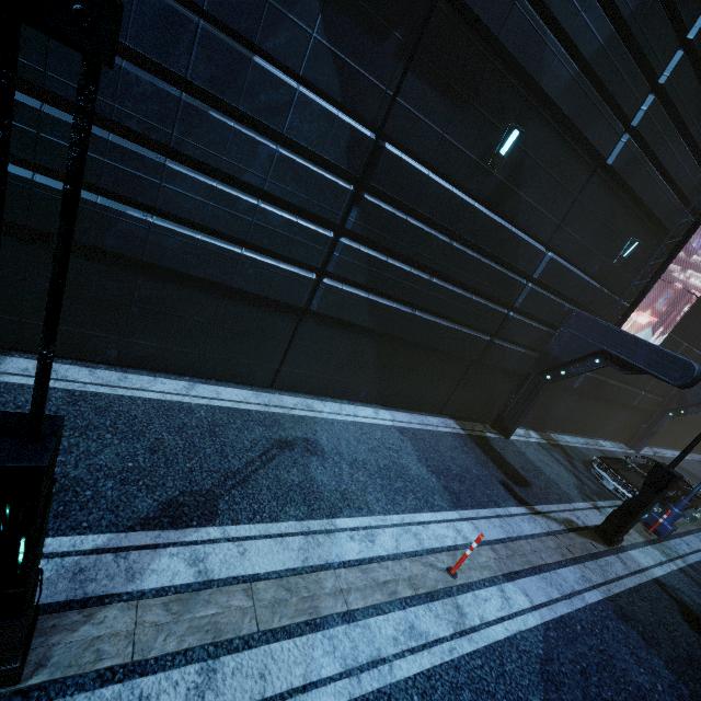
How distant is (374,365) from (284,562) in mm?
5536

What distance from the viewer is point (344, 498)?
6.48 m

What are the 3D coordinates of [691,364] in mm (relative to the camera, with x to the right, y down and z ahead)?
(8480, 340, 8711)

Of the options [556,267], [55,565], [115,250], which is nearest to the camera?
[55,565]

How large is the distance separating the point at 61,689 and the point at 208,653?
122 cm

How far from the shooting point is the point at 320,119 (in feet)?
19.6

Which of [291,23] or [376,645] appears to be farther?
[291,23]

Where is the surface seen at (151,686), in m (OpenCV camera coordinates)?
(-1.87, 3.15, 3.29)

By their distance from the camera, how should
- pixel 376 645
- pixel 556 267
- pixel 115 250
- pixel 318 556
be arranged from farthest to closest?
1. pixel 556 267
2. pixel 115 250
3. pixel 318 556
4. pixel 376 645

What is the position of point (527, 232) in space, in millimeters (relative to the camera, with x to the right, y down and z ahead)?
(4834, -3218, 9578)

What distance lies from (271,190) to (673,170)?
11.5 m

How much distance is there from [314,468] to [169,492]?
8.66 ft

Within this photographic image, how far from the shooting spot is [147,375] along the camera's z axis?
7.12 metres

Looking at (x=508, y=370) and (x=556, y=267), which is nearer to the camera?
(x=556, y=267)

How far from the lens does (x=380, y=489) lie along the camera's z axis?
7.16 meters

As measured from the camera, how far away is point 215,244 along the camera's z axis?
20.7ft

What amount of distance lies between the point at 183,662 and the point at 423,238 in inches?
311

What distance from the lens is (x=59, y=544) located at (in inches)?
155

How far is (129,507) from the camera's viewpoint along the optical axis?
463cm

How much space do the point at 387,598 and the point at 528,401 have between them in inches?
364

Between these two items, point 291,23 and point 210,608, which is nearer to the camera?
point 210,608

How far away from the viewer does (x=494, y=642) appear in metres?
5.22

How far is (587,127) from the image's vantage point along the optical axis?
814 cm
